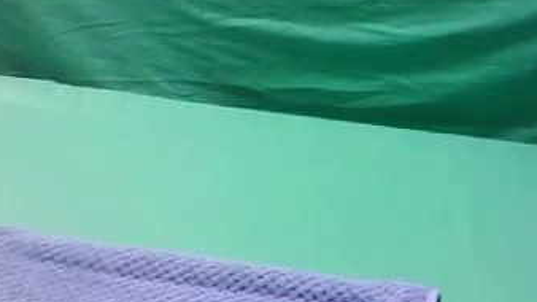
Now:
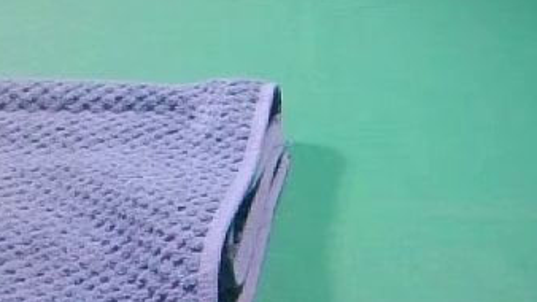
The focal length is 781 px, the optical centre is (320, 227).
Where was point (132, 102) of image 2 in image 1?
[333, 296]
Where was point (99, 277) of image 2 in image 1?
out of view
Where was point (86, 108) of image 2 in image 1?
[301, 297]
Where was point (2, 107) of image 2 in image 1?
[243, 289]
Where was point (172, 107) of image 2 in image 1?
out of view
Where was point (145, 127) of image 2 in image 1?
out of view
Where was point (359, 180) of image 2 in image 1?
out of view
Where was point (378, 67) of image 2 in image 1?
[519, 256]
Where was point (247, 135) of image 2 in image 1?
out of view
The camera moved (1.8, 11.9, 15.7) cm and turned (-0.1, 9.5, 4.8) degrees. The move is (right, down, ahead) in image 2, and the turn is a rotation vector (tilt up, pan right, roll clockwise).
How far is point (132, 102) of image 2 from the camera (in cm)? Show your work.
Same point in image 1: (333, 296)
Lens distortion: small
With the camera's turn undone = (333, 296) rotated by (0.1, -9.5, -4.8) degrees = (209, 299)
Disparity in y = 299 − 102 = 197 px
Pixels from centre = 299 − 227 = 72 px
Depth = (focal length × move down − pixels from centre × move ahead) / disparity = (781 × 11.9 − 72 × 15.7) / 197 = (9293.9 − 1130.4) / 197 = 8163.5 / 197 = 41.4 cm
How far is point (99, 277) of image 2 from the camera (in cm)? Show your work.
Same point in image 1: out of view, so can't triangulate
Depth ≈ 30.9 cm
